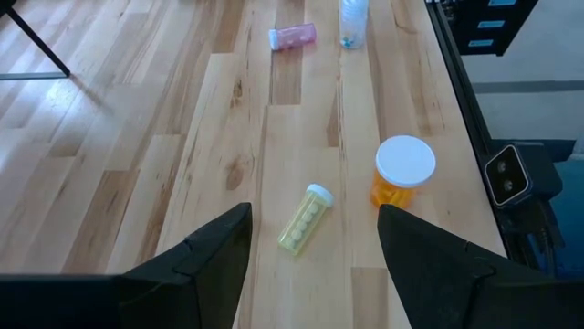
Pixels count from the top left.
How far forward is the orange bottle @ x=401, y=174, measured from the fingertips along where the gripper points? (Unit: centimeters) Answer in JSON.
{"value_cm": 11.6}

what's the forward distance to the yellow-green bottle @ x=306, y=217 from the fingertips along the tool axis
(Unit: centimeters) Answer in JSON.
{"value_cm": 15.4}

What two moves in the plane perpendicular to the gripper's axis would put the TCP in line with the pink bottle @ x=292, y=37? (Unit: centimeters) Answer in JSON. Positive means left and up.
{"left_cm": 1.3, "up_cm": 8.5}

Right or left: which way to slide the gripper toward the orange bottle @ x=401, y=174? Answer in JSON.
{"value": "right"}

Suppose you drive the end effector forward by 50 cm. Would you still come up short of the pink bottle @ x=292, y=37? Answer in JSON.
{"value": false}

Is the gripper pointing at the yellow-green bottle @ x=306, y=217 tightly enough, meaning within 5 cm? Answer in JSON.
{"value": false}

